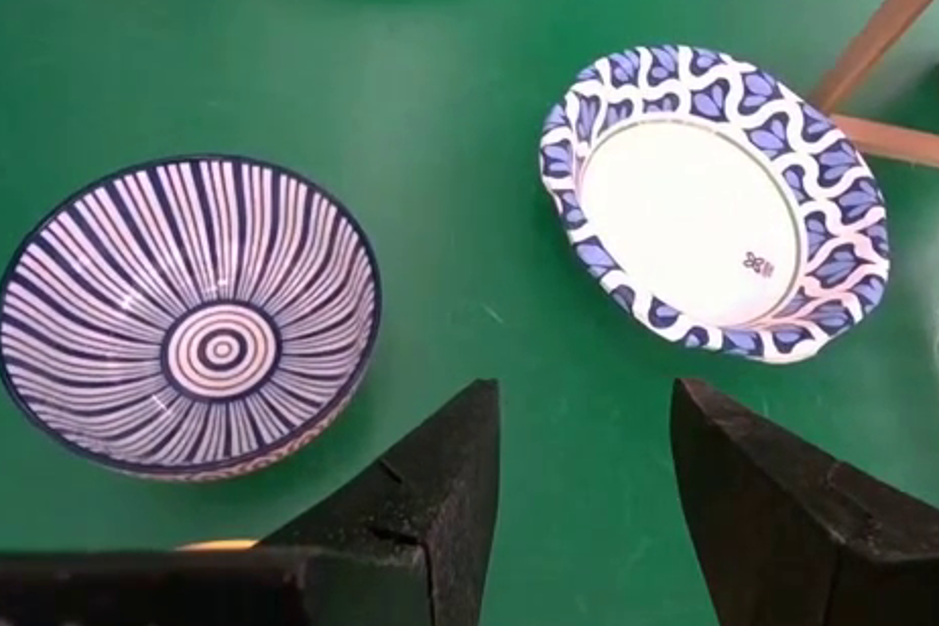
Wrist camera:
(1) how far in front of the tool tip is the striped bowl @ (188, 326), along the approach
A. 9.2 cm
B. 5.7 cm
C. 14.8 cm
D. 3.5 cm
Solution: C.
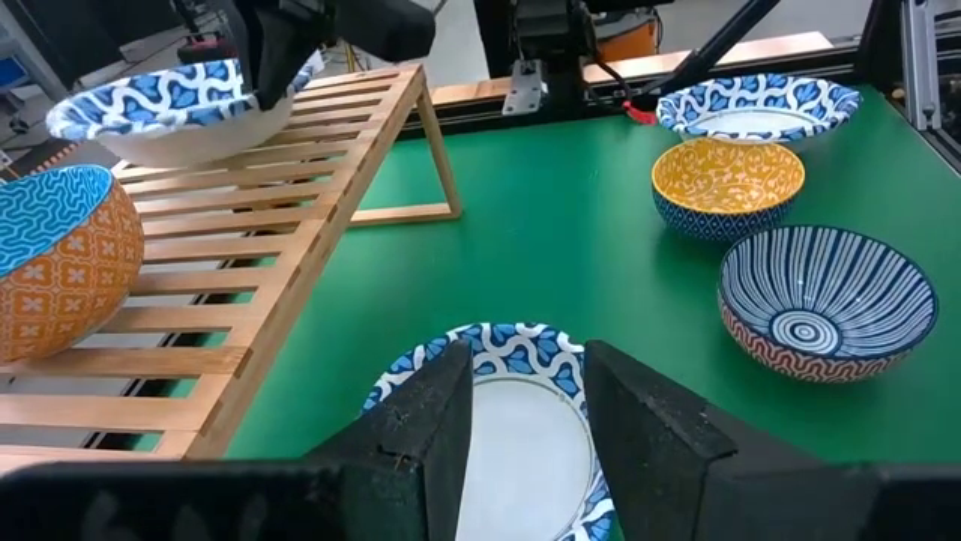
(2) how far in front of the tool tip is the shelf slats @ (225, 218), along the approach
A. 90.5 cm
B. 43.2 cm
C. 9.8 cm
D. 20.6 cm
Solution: D.
